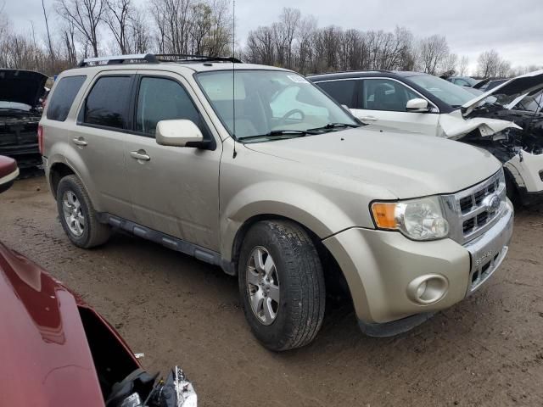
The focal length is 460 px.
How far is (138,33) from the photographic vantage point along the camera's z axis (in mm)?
35156

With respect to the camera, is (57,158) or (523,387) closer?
(523,387)

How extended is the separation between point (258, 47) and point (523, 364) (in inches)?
1202

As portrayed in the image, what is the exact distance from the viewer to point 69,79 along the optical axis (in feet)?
16.0

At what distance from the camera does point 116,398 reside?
54.9 inches

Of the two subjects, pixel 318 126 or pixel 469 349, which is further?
pixel 318 126

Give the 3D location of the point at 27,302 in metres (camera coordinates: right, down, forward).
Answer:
(-0.78, 0.32, 1.47)

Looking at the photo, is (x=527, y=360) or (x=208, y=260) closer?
(x=527, y=360)

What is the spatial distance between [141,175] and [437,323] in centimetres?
257

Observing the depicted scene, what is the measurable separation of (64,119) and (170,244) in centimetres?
208

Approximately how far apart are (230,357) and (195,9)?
545 centimetres

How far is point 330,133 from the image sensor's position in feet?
11.3

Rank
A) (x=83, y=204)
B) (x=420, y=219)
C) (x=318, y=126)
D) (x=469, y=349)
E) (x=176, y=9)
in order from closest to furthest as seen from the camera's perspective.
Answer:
(x=420, y=219), (x=469, y=349), (x=318, y=126), (x=83, y=204), (x=176, y=9)

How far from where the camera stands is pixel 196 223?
3428mm

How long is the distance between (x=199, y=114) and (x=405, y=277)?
6.16 ft

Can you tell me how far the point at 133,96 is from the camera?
13.1 ft

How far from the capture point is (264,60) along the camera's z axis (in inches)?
875

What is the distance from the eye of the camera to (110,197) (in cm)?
426

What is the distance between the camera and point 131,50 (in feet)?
115

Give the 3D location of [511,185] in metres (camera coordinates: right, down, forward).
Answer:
(2.88, -0.22, 5.50)

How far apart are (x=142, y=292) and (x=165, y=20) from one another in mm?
15616

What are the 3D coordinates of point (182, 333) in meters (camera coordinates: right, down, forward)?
(-0.64, 0.94, 3.30)

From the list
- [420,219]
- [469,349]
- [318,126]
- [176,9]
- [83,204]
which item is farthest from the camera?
[176,9]
